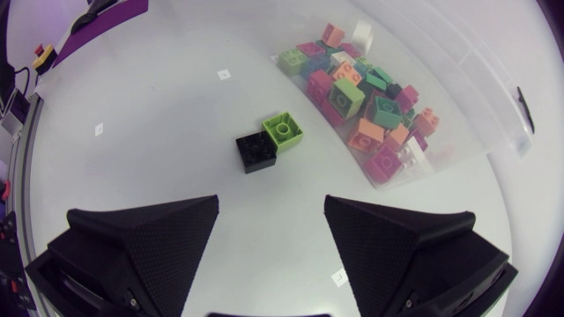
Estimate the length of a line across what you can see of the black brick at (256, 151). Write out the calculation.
Physical size ≈ 3.6 cm
Opposite edges: (240, 157), (275, 145)
Apparent size = sqrt((275 - 240)^2 + (157 - 145)^2) = 37 px
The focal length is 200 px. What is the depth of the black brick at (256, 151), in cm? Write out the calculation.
Depth = focal length * physical size / apparent size = 200 * 3.6 / 37 = 19.5 cm
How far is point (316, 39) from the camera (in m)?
0.17
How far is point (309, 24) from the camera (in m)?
0.17
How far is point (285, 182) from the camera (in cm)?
20.0
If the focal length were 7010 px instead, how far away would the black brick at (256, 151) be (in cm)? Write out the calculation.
Depth = focal length * physical size / apparent size = 7010 * 3.6 / 37 = 682.1 cm
